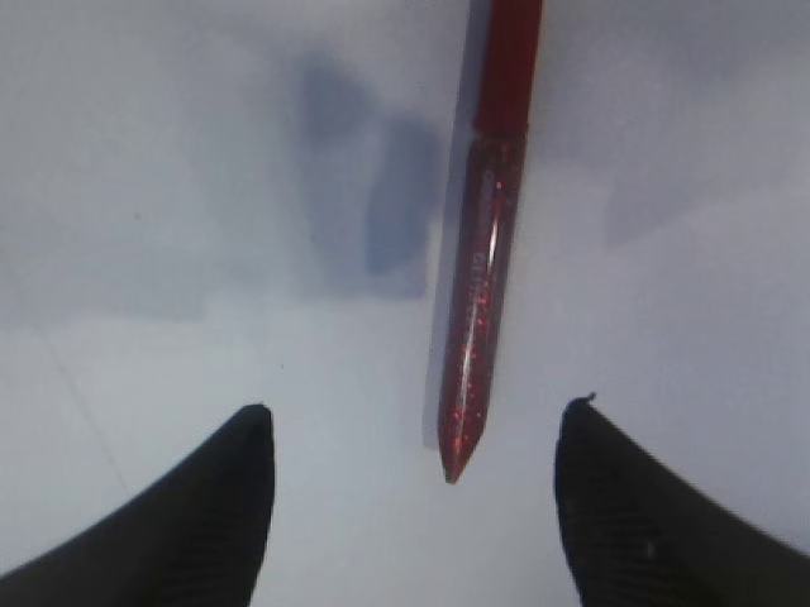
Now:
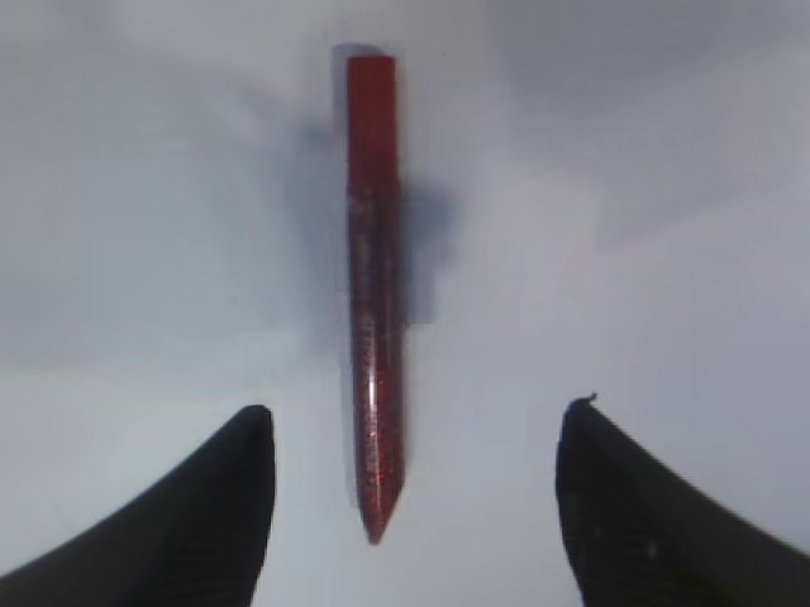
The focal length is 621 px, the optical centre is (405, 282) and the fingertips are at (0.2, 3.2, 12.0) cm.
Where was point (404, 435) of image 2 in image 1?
[490, 378]
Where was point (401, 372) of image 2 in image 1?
[500, 317]
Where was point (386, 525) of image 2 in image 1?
[465, 465]
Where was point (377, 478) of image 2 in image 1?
[462, 419]
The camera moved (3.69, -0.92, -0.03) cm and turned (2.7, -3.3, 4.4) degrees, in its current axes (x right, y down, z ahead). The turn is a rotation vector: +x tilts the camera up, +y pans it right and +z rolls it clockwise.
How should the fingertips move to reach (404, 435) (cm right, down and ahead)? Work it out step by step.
Same point in image 1: (490, 378)
Lens distortion: small
Without the rotation = (490, 378) rotated by (-2.7, 3.3, -4.4) degrees = (536, 401)
Disparity in x = 536 − 404 = 132 px
Pixels from centre = 536 − 405 = 131 px
Depth = (focal length × move right − pixels from centre × move ahead) ÷ disparity = (621 × 3.69 − 131 × (-0.03)) ÷ 132 = (2291.49 − (-3.93)) ÷ 132 = 2295.42 ÷ 132 = 17.4 cm
Right of the camera = (x − centre x) × depth ÷ focal length = (404 − 405) × 17.4 ÷ 621 = 0.0 cm
Down from the camera = (y − centre y) × depth ÷ focal length = (435 − 282) × 17.4 ÷ 621 = 4.3 cm
Offset = (right, down, depth) − fingertips = (0.0, 4.3, 17.4) − (0.2, 3.2, 12.0) = (-0.2, 1.1, 5.4) cm
Would closing now pinch that exact spot? no
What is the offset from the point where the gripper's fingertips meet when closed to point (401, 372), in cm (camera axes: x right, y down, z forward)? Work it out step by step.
Same point in image 1: (500, 317)
Lens distortion: small
Without the rotation = (500, 317) rotated by (-2.7, 3.3, -4.4) degrees = (541, 338)
Disparity in x = 541 − 401 = 140 px
Pixels from centre = 541 − 405 = 136 px
Depth = (focal length × move right − pixels from centre × move ahead) ÷ disparity = (621 × 3.69 − 136 × (-0.03)) ÷ 140 = (2291.49 − (-4.08)) ÷ 140 = 2295.57 ÷ 140 = 16.4 cm
Right of the camera = (x − centre x) × depth ÷ focal length = (401 − 405) × 16.4 ÷ 621 = -0.1 cm
Down from the camera = (y − centre y) × depth ÷ focal length = (372 − 282) × 16.4 ÷ 621 = 2.4 cm
Offset = (right, down, depth) − fingertips = (-0.1, 2.4, 16.4) − (0.2, 3.2, 12.0) = (-0.3, -0.8, 4.4) cm
Would closing now pinch that exact spot? no
